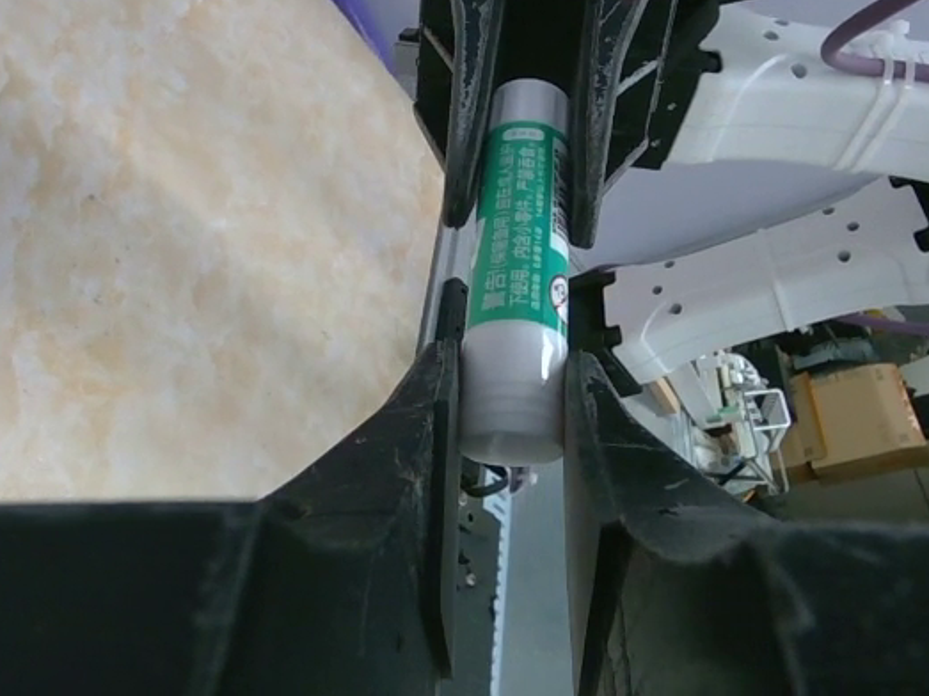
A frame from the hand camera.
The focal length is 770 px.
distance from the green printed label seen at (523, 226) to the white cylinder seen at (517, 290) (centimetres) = 1.5
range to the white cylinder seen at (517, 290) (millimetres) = 139
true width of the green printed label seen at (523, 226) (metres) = 0.016
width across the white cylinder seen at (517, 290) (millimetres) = 18
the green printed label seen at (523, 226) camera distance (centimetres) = 14.7
